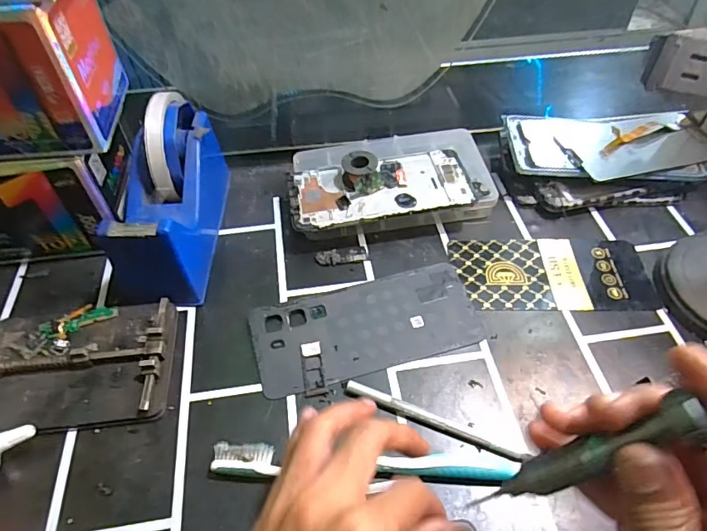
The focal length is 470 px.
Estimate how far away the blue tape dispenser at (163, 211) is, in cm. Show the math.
Opposite edges: (177, 91), (130, 303)
Actual size ≈ 17.1 cm
Size in pixels = √((177 - 130)² + (303 - 91)²) = 217 px
Depth = focal length · actual size / size in pixels = 470 · 17.1 / 217 = 37.0 cm
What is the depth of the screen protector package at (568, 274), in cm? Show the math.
Opposite edges: (457, 274), (647, 274)
Actual size ≈ 15.4 cm
Size in pixels = 647 - 457 = 190 px
Depth = focal length · actual size / size in pixels = 470 · 15.4 / 190 = 38.1 cm
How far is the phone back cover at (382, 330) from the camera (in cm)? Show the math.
Opposite edges: (256, 359), (473, 306)
Actual size ≈ 16.5 cm
Size in pixels = √((473 - 256)² + (359 - 306)²) = 223 px
Depth = focal length · actual size / size in pixels = 470 · 16.5 / 223 = 34.8 cm
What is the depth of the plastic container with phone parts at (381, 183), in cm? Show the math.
Opposite edges: (289, 197), (490, 171)
Actual size ≈ 18.3 cm
Size in pixels = √((490 - 289)² + (197 - 171)²) = 203 px
Depth = focal length · actual size / size in pixels = 470 · 18.3 / 203 = 42.4 cm
